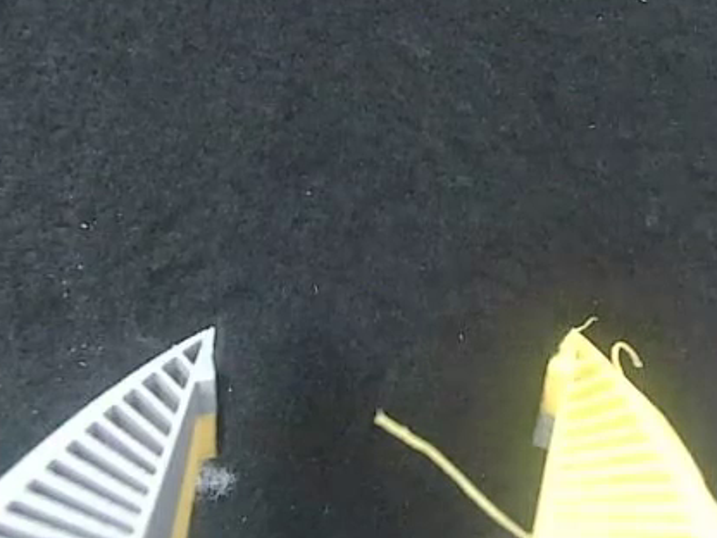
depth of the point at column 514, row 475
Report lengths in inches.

Roughly 6.8 in from the viewpoint.

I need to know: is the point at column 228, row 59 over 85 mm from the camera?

yes

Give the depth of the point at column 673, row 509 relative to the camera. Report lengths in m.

About 0.095 m from the camera.

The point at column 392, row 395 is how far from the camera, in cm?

Close to 17.4 cm.

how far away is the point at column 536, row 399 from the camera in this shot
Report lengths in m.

The depth is 0.181 m.

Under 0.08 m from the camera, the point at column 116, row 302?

no

